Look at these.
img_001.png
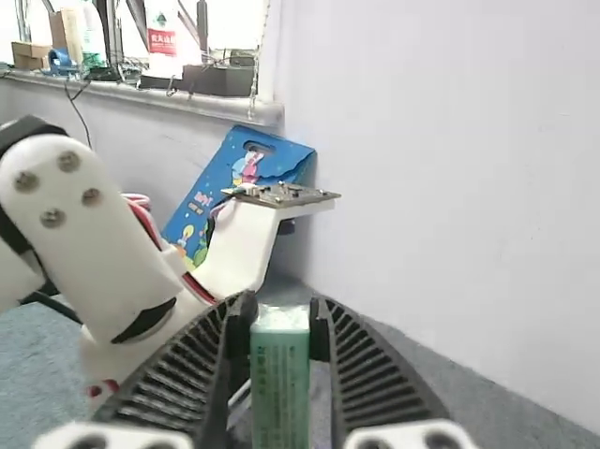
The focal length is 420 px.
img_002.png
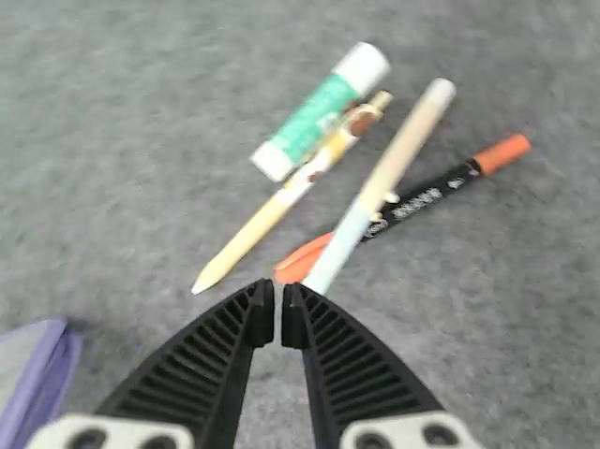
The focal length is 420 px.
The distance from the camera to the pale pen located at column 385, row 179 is 21.6 centimetres.
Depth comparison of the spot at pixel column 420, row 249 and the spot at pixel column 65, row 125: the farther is the spot at pixel column 65, row 125.
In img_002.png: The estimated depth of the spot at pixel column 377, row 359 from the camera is 9.7 centimetres.
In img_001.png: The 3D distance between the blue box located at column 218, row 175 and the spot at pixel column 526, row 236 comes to 45.7 centimetres.
